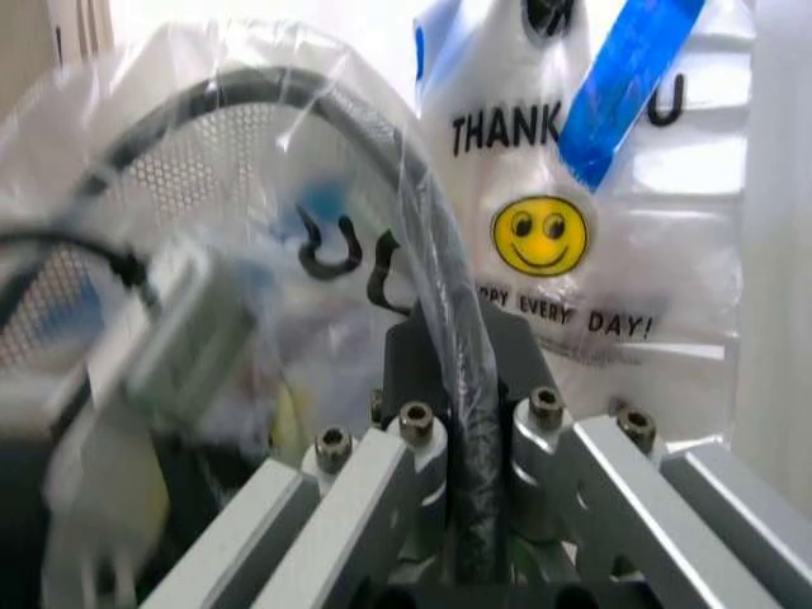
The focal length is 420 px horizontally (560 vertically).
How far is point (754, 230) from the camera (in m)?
0.349
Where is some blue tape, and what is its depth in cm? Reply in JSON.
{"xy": [647, 37], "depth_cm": 31.6}
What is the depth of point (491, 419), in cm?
9.5
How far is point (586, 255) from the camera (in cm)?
37.2
